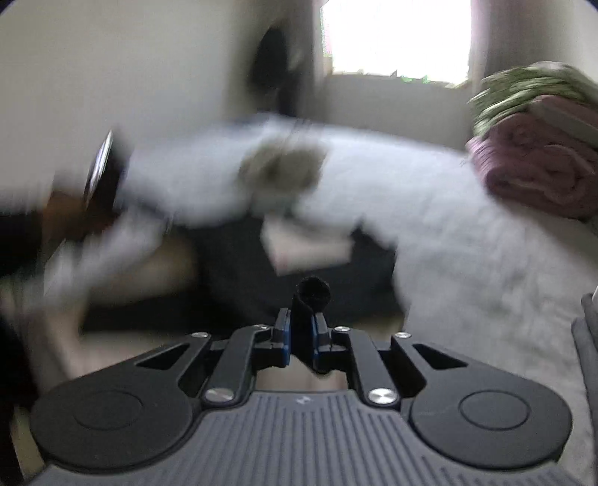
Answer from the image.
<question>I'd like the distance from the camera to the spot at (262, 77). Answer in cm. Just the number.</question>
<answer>229.9</answer>
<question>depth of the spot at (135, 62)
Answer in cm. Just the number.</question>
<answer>135.6</answer>
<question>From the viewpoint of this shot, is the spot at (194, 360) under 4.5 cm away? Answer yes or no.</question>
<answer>No.</answer>
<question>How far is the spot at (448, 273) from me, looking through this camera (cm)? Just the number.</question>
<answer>39.4</answer>
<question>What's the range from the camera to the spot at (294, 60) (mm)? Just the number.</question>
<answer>2203</answer>
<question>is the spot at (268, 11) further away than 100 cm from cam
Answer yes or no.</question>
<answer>Yes.</answer>
